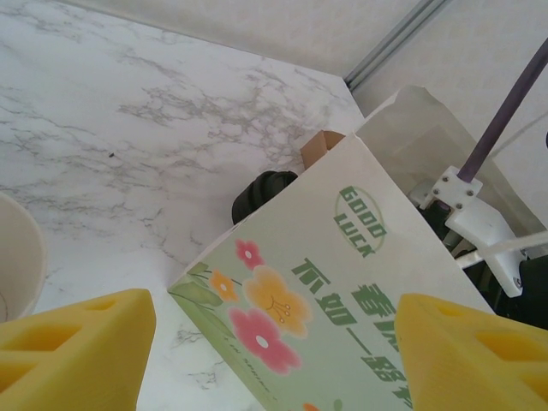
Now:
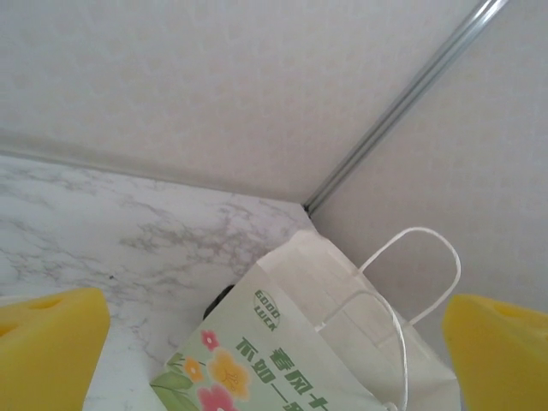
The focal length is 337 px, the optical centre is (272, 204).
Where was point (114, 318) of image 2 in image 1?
[120, 208]
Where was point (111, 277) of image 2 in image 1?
[112, 155]
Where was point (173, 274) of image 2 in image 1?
[192, 154]
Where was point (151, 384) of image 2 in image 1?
[170, 292]
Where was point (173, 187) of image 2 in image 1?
[187, 41]
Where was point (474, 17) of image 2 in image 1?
out of view
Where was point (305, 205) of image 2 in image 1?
[346, 79]
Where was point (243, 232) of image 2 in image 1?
[277, 107]
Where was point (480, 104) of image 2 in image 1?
out of view
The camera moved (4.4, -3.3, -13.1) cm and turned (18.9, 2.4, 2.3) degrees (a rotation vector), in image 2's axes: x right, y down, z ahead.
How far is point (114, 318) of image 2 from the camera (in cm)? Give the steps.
Same point in image 1: (120, 208)
Lens distortion: small
Corrected for the turn = (120, 208) rotated by (-18.9, -2.4, -2.3) degrees = (95, 332)
Shift in x = 95 − 114 = -19 px
Pixels from centre = 95 − 272 = -177 px
Depth = (focal length × move right − pixels from centre × move ahead) ÷ shift = (337 × 4.4 − (-177) × (-13.1)) ÷ (-19) = (1482.8 − 2318.7) ÷ (-19) = -835.9 ÷ (-19) = 44.0 cm
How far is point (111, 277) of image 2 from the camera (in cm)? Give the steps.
Same point in image 1: (112, 155)
Lens distortion: small
Corrected for the turn = (112, 155) rotated by (-18.9, -2.4, -2.3) degrees = (93, 274)
Shift in x = 93 − 111 = -18 px
Pixels from centre = 93 − 272 = -179 px
Depth = (focal length × move right − pixels from centre × move ahead) ÷ shift = (337 × 4.4 − (-179) × (-13.1)) ÷ (-18) = (1482.8 − 2344.9) ÷ (-18) = -862.1 ÷ (-18) = 47.9 cm
